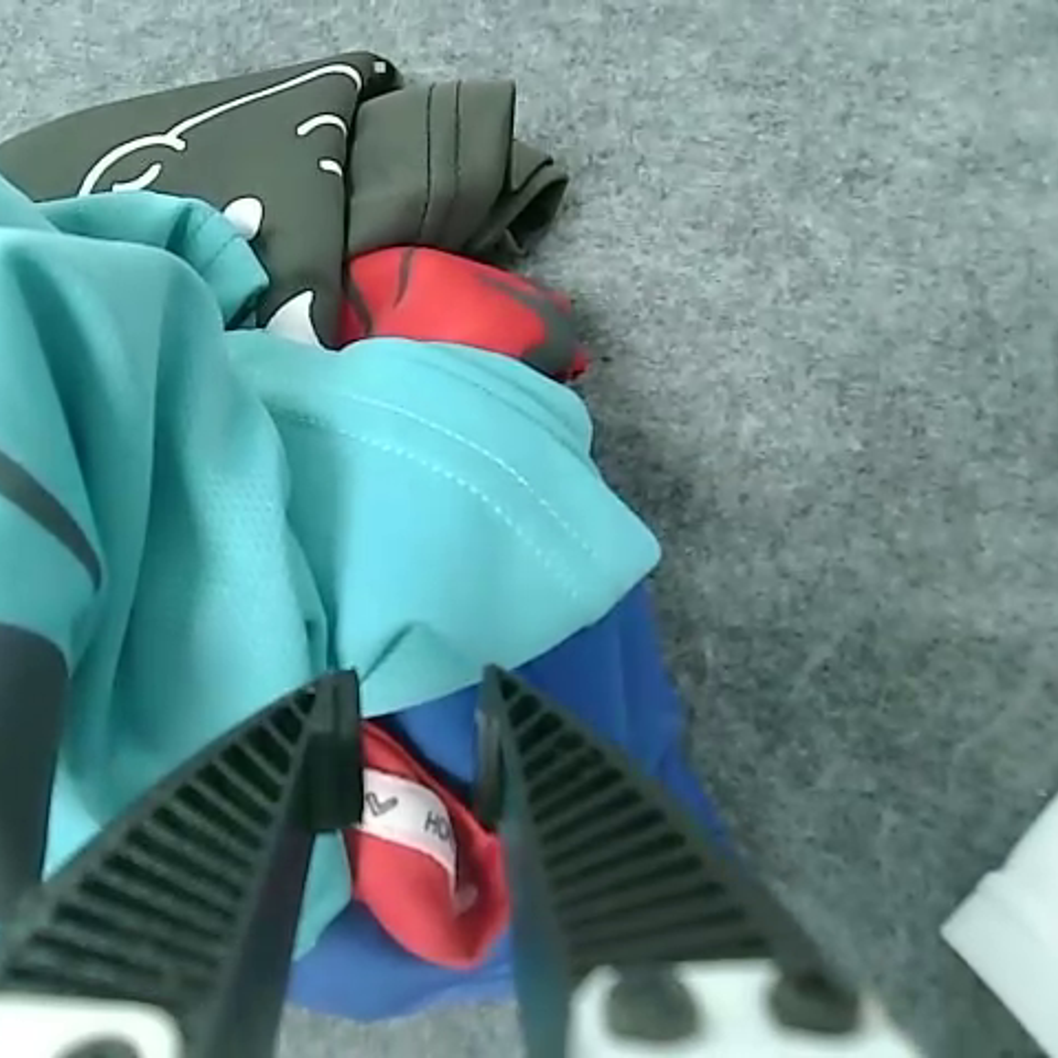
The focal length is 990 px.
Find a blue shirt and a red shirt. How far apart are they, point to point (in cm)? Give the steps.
Blue shirt: at (620, 671), depth ≈ 18.1 cm
Red shirt: at (455, 309), depth ≈ 19.6 cm
Difference across the image ≈ 7.5 cm
Depth difference = 19.6 - 18.1 = 1.5 cm
Straight-line distance = sqrt(difference across the image^2 + depth difference^2) = sqrt(7.5^2 + 1.5^2) = 7.6 cm
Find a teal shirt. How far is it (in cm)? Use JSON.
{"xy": [47, 439], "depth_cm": 11.6}
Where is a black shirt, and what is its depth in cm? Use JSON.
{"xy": [221, 131], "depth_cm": 22.4}
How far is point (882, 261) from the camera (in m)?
0.249
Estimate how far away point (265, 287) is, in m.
0.202
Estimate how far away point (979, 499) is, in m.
0.228
